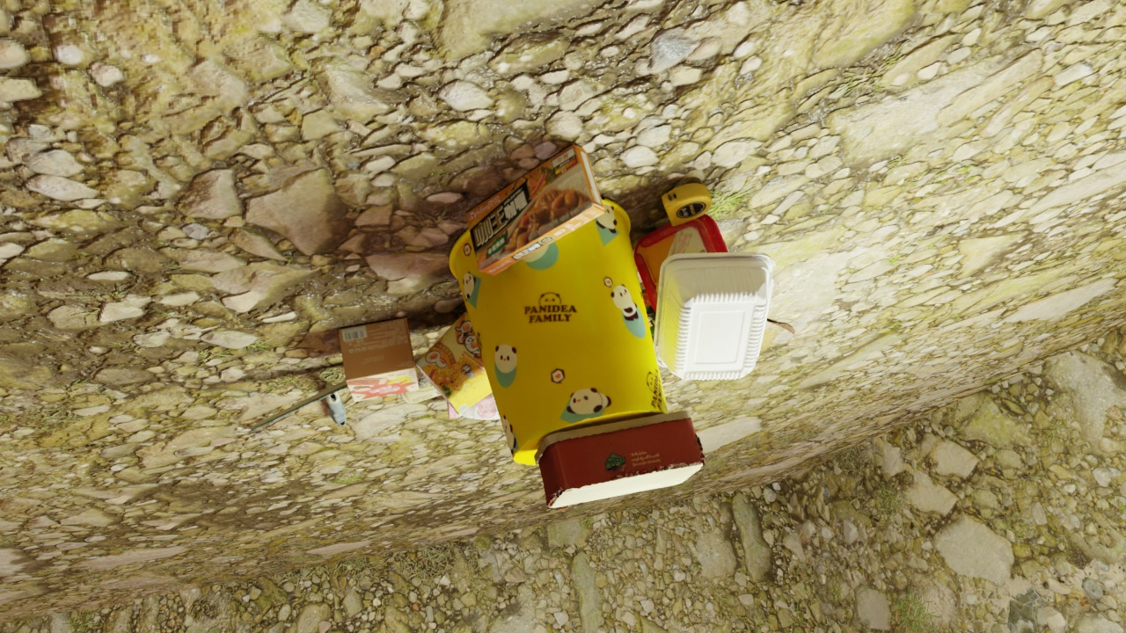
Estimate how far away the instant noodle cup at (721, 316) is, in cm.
97.1
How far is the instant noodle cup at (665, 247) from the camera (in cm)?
105.3
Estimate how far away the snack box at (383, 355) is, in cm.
111.4
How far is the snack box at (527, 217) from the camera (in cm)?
84.4
